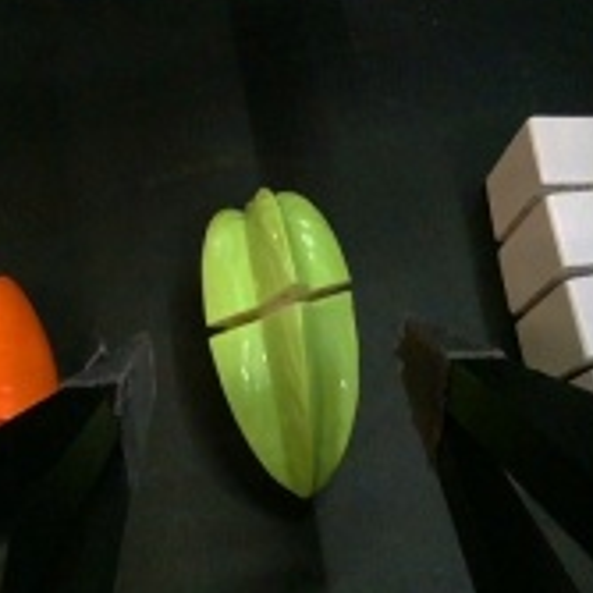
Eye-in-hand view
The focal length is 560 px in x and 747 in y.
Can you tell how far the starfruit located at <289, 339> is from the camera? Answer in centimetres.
It's roughly 16.8 centimetres from the lens.
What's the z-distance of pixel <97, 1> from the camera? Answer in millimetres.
Estimated at 240 millimetres.
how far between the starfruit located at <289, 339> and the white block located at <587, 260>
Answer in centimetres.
Around 10.1 centimetres, point to point.
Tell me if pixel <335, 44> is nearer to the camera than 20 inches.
Yes
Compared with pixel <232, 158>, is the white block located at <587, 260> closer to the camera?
Yes
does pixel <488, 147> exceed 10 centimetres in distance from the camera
Yes
